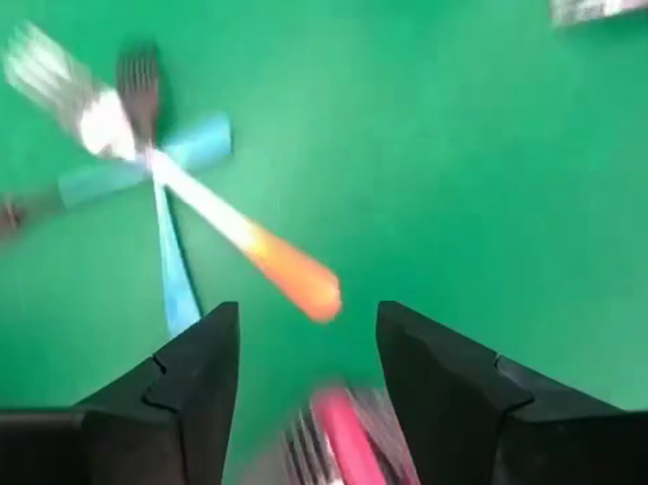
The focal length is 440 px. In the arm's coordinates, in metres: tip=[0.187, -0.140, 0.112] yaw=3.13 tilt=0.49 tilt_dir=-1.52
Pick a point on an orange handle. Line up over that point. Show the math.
Orange handle: pixel (301, 277)
Spot straight below the gripper: (298, 315)
Error right in the picture ≈ 0.003 m
Error up in the picture ≈ 0.020 m
Picture right, in the arm's axes = (cos(yaw), sin(yaw)) = (cos(3.13), sin(3.13)) = (-1.000, 0.012)
Picture up, in the arm's axes = (-sin(yaw), cos(yaw)) = (-0.012, -1.000)
Move = error right · picture right + error up · picture up = 0.003 · (-1.000, 0.012) + 0.020 · (-0.012, -1.000) = (-0.003, -0.020) m
Goal = tip + move = (0.187, -0.140) + (-0.003, -0.020) = (0.184, -0.160) m
Length of the move = √((-0.003)² + (-0.020)²) = 0.02022 m
Lined up already (within 0.02 m)? 0.02022 ≥ 0.02, so no
